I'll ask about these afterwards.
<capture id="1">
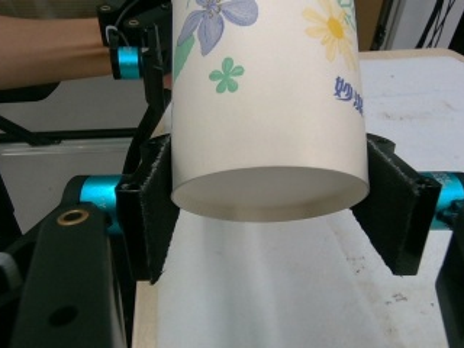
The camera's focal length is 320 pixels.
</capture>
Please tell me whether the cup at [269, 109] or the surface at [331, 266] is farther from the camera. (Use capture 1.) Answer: the surface at [331, 266]
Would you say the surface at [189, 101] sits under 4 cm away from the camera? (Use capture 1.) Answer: no
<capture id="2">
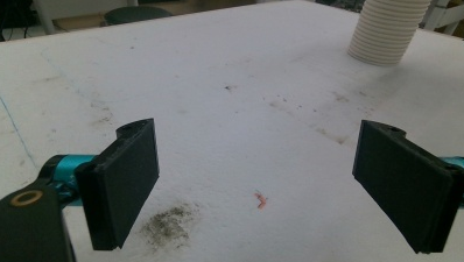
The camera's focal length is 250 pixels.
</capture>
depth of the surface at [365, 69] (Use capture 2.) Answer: about 33.6 cm
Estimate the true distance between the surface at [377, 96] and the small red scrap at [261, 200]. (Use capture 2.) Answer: about 20.6 cm
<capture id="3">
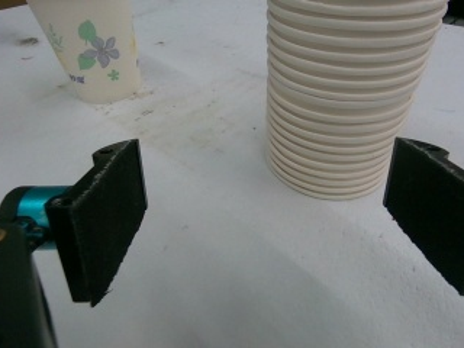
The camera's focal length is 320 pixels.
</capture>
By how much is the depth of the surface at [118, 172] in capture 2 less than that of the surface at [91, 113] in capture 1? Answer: 169.4 cm
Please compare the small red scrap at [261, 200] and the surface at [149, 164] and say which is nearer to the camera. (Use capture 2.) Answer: the surface at [149, 164]
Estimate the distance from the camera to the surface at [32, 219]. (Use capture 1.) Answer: about 118.9 cm
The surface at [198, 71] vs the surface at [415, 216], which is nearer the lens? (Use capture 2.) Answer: the surface at [415, 216]
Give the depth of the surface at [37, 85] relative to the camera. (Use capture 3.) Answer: about 28.3 cm
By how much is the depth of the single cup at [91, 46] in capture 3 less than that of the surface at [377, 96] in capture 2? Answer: 5.8 cm
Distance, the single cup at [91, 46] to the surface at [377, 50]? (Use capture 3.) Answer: about 18.8 cm
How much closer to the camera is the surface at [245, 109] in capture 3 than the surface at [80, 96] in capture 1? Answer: 170.3 cm
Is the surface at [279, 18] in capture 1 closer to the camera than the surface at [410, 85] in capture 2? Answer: yes
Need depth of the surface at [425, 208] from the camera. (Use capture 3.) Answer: about 8.9 cm
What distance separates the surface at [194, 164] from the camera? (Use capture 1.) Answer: about 7.6 cm
